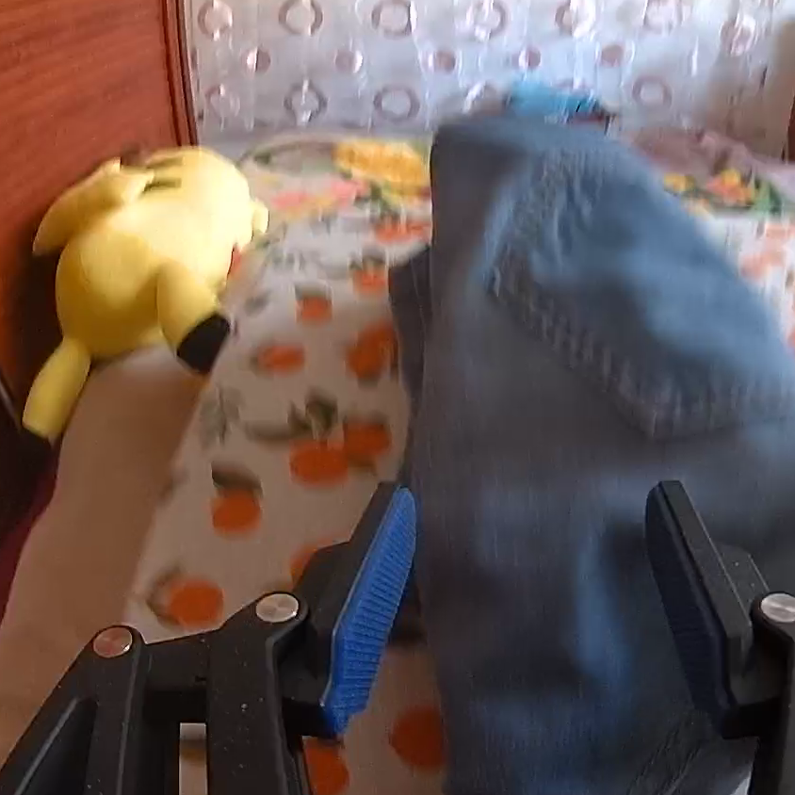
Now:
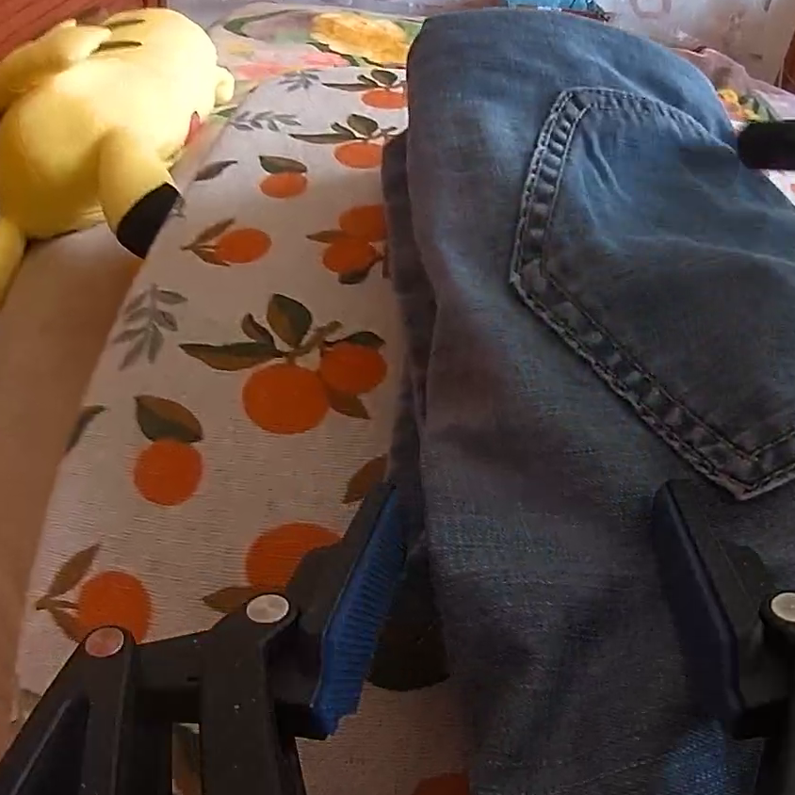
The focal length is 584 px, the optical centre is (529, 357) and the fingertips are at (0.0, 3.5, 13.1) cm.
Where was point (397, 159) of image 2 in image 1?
[404, 280]
